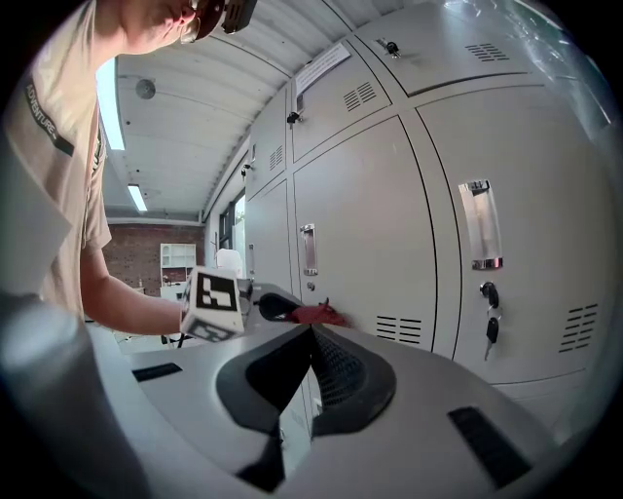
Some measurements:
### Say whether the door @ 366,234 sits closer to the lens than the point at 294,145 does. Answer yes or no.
yes

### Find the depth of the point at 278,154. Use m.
Depth: 0.399 metres.

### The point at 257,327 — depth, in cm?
Maybe 19.1 centimetres.

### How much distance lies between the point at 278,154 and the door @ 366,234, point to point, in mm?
approx 371 millimetres

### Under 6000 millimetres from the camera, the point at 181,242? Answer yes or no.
yes

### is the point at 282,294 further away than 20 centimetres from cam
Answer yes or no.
yes

